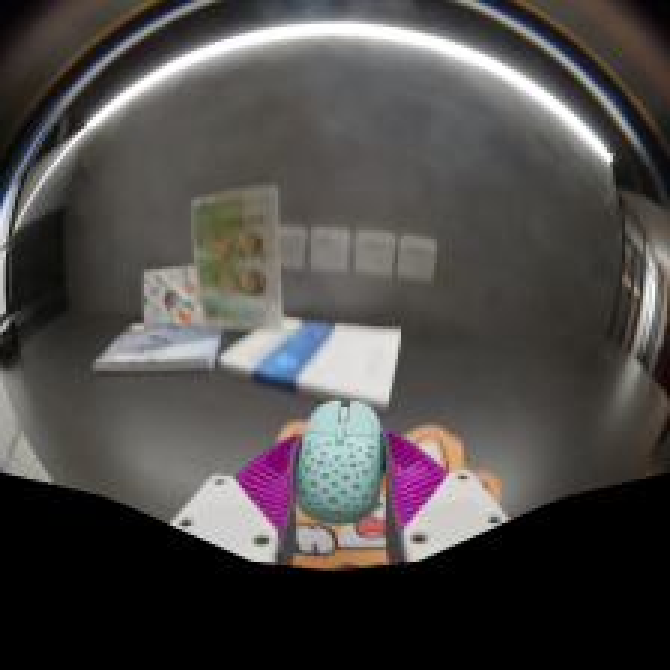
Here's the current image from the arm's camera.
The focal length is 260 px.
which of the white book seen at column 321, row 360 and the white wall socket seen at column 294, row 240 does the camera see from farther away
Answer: My answer is the white wall socket.
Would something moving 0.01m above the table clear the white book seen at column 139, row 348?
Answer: nope
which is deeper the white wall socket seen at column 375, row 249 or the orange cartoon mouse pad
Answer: The farther one is the white wall socket.
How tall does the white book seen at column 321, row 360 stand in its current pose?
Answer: Its top is 0.030m up.
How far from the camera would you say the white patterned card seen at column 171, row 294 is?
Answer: Depth: 0.599m.
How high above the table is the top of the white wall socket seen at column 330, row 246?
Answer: Its top is 0.236m up.
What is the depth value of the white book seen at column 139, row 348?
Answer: Roughly 0.456m.
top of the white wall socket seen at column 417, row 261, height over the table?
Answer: It reaches 0.235m.
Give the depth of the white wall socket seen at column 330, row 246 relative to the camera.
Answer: That's 0.578m.
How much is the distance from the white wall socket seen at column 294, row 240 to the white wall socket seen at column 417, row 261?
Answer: Just about 0.291m.
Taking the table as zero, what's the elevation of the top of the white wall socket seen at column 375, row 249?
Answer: Its top is 0.235m up.
